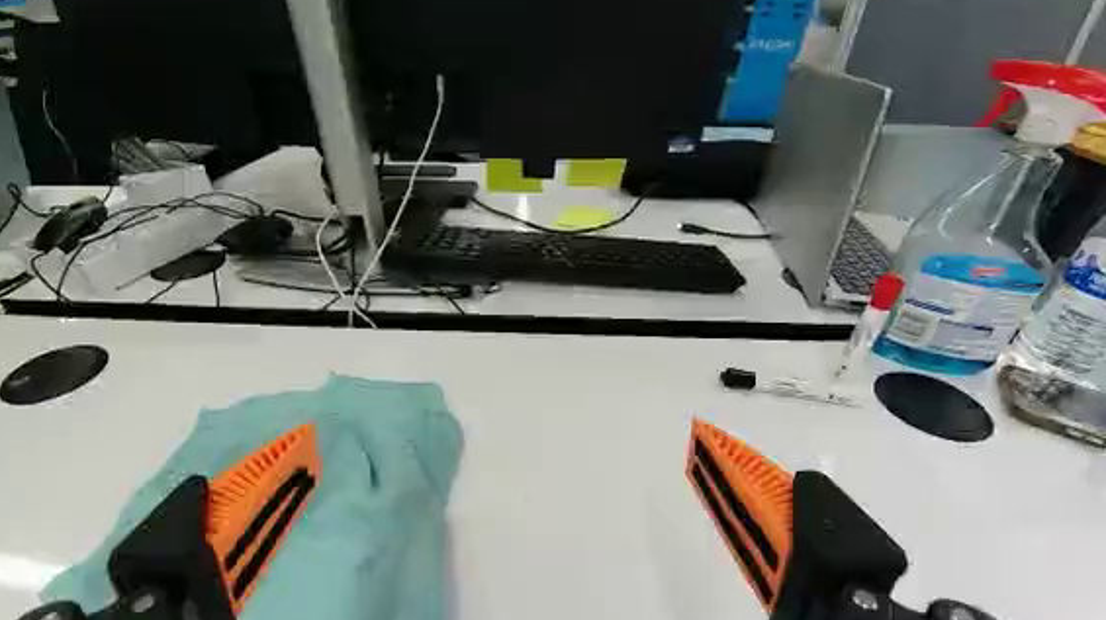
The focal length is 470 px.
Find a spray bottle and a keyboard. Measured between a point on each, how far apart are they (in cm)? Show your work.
Spray bottle: at (973, 265), depth ≈ 38.8 cm
Keyboard: at (443, 255), depth ≈ 58.0 cm
Offset in the image plane ≈ 47.3 cm
Depth offset = 58.0 - 38.8 = 19.2 cm
Distance = √(offset in the image plane² + depth offset²) = √(47.3² + 19.2²) = 51.0 cm
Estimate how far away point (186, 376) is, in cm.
44.8
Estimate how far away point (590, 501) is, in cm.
33.7
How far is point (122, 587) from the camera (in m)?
0.103
